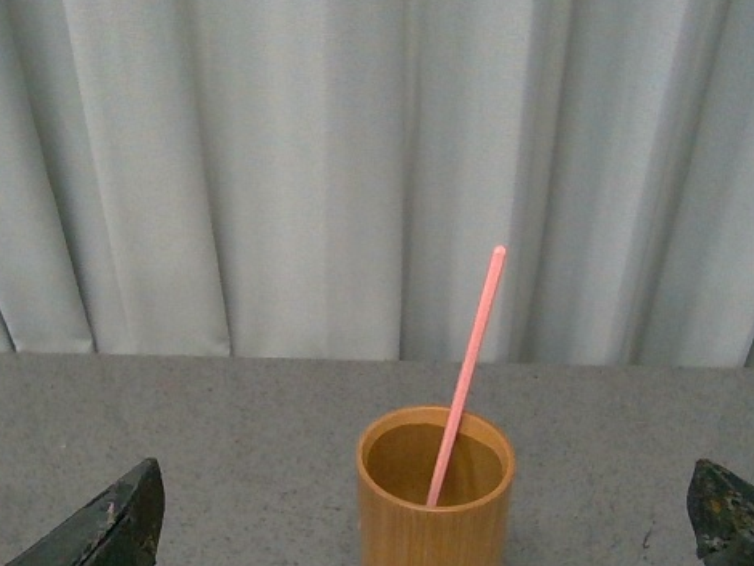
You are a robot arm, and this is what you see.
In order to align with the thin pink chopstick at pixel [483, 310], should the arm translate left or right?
Right!
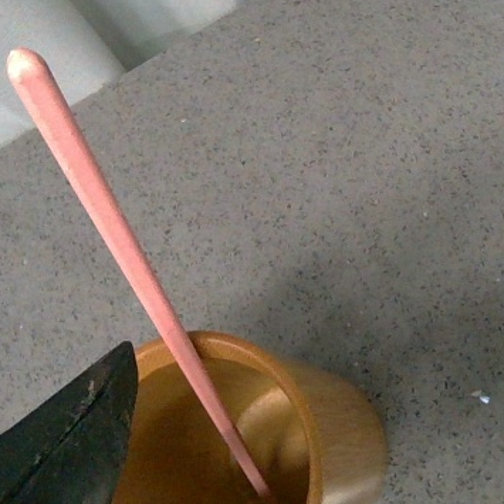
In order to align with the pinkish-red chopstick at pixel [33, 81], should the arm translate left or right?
Left!
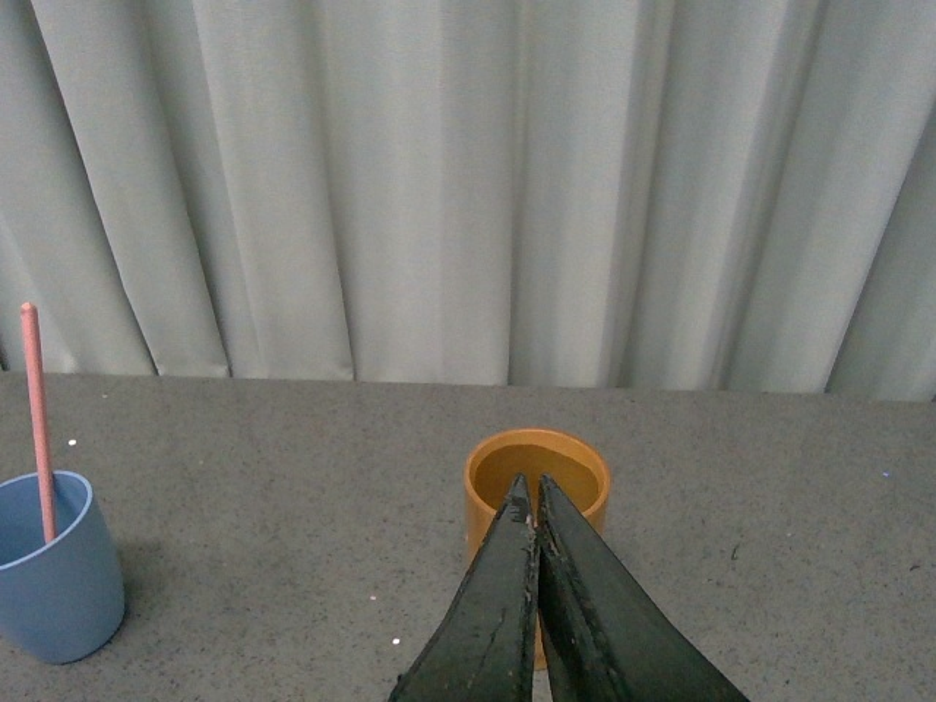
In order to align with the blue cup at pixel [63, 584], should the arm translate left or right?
Left!
